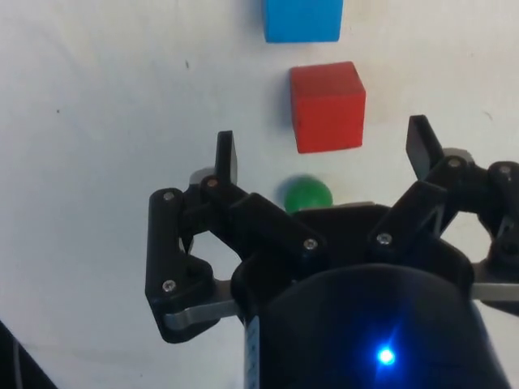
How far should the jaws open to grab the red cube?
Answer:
52 mm
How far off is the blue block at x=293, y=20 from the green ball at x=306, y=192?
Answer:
164 mm
